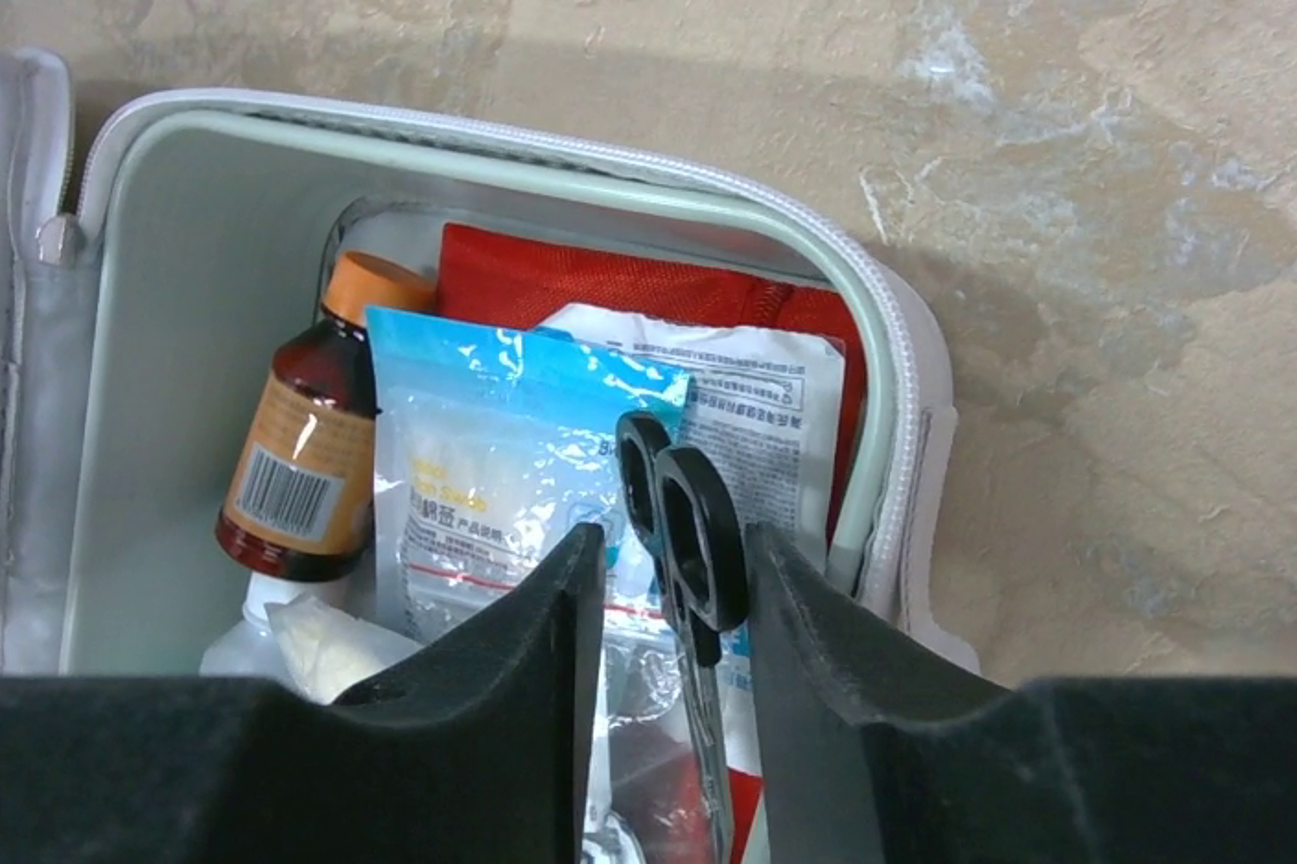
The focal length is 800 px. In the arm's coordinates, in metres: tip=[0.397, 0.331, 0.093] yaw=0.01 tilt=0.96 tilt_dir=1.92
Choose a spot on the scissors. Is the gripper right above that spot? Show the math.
Scissors: pixel (682, 514)
Going straight down, the gripper lands at: (695, 532)
Gap right in the picture ~ -0.003 m
Gap up in the picture ~ 0.004 m
Picture right, in the arm's axes = (cos(yaw), sin(yaw)) = (cos(0.01), sin(0.01)) = (1.000, 0.010)
Picture up, in the arm's axes = (-sin(yaw), cos(yaw)) = (-0.010, 1.000)
Move = gap right * picture right + gap up * picture up = -0.003 * (1.000, 0.010) + 0.004 * (-0.010, 1.000) = (-0.003, 0.004) m
Goal = tip + move = (0.397, 0.331) + (-0.003, 0.004) = (0.394, 0.335) m
Distance to move = sqrt((-0.003)**2 + 0.004**2) = 0.005 m
Lined up (within 0.02 m)? 0.005 < 0.02, so yes
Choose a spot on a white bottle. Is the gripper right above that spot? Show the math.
White bottle: pixel (242, 654)
Going straight down, the gripper lands at: (695, 532)
Gap right in the picture ~ -0.170 m
Gap up in the picture ~ -0.049 m
Picture right, in the arm's axes = (cos(yaw), sin(yaw)) = (cos(0.01), sin(0.01)) = (1.000, 0.010)
Picture up, in the arm's axes = (-sin(yaw), cos(yaw)) = (-0.010, 1.000)
Move = gap right * picture right + gap up * picture up = -0.170 * (1.000, 0.010) + (-0.049) * (-0.010, 1.000) = (-0.170, -0.051) m
Goal = tip + move = (0.397, 0.331) + (-0.170, -0.051) = (0.227, 0.280) m
Distance to move = sqrt((-0.170)**2 + (-0.051)**2) = 0.177 m
Lined up (within 0.02 m)? 0.177 >= 0.02, so no
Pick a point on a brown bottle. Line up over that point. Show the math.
Brown bottle: pixel (292, 529)
Going straight down, the gripper lands at: (695, 532)
Gap right in the picture ~ -0.142 m
Gap up in the picture ~ -0.008 m
Picture right, in the arm's axes = (cos(yaw), sin(yaw)) = (cos(0.01), sin(0.01)) = (1.000, 0.010)
Picture up, in the arm's axes = (-sin(yaw), cos(yaw)) = (-0.010, 1.000)
Move = gap right * picture right + gap up * picture up = -0.142 * (1.000, 0.010) + (-0.008) * (-0.010, 1.000) = (-0.142, -0.009) m
Goal = tip + move = (0.397, 0.331) + (-0.142, -0.009) = (0.255, 0.322) m
Distance to move = sqrt((-0.142)**2 + (-0.009)**2) = 0.142 m
Already lined up (within 0.02 m)? 0.142 >= 0.02, so no
